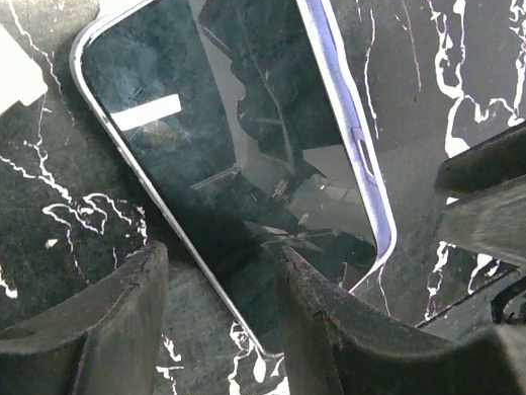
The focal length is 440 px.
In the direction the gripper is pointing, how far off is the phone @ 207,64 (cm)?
4.7 cm.

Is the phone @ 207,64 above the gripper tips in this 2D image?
Yes.

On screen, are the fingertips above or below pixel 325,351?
Above.

